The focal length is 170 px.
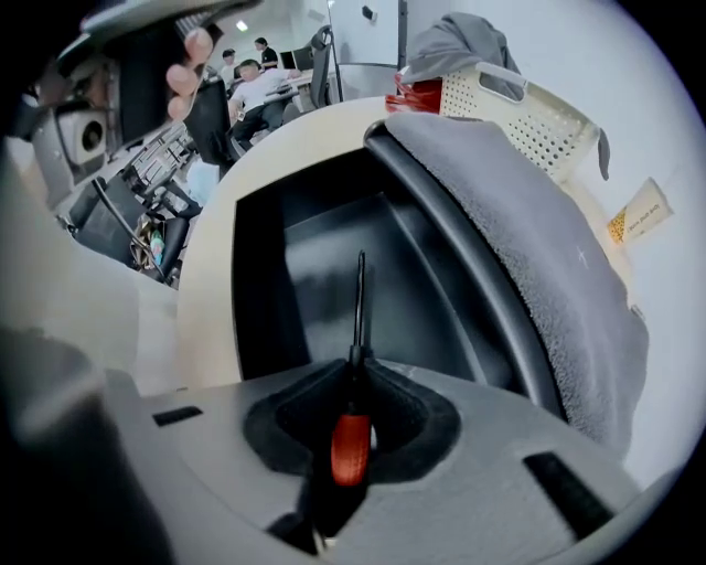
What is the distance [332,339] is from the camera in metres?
0.122

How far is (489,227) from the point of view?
0.060m

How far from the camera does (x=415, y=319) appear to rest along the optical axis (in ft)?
0.394

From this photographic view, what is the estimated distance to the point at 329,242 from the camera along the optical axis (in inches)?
5.95

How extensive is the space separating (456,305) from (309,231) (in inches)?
5.69

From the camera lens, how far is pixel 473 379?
98 mm

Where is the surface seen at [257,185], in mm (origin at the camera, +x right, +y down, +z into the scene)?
(-148, -141, 214)

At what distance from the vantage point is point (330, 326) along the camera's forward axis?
125 millimetres

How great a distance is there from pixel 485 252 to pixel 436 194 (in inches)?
1.61

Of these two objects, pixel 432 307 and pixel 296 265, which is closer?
pixel 432 307

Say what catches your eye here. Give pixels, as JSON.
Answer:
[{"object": "screwdriver", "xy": [351, 441]}]

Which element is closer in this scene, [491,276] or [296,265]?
[491,276]

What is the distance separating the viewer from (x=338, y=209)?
0.163 meters

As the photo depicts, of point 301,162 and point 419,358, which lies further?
point 301,162

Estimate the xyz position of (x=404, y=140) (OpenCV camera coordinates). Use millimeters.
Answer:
(33, -91, 89)

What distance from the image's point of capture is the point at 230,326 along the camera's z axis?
0.447ft

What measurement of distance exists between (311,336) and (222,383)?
0.343 ft
